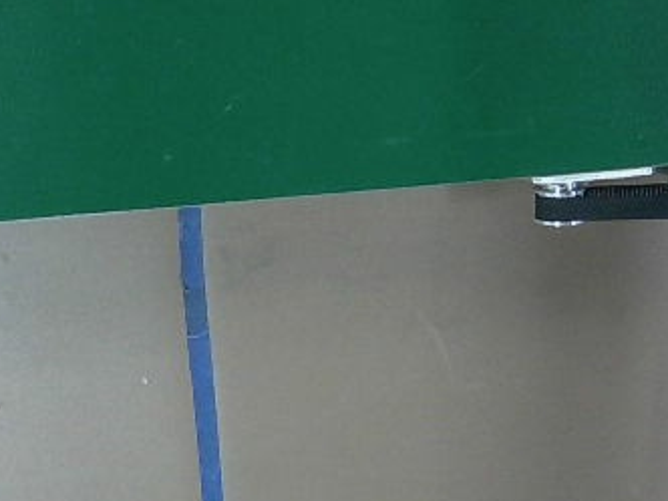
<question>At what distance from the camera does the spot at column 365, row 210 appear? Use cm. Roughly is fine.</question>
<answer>Around 42 cm</answer>
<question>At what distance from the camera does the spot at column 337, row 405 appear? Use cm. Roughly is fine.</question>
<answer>Around 44 cm</answer>
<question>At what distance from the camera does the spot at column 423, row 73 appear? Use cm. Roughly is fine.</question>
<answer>Around 34 cm</answer>
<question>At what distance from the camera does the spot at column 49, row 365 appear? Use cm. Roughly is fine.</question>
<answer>Around 42 cm</answer>
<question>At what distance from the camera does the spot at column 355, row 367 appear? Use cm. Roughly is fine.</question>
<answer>Around 44 cm</answer>
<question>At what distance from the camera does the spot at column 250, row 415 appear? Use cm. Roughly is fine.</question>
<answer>Around 44 cm</answer>
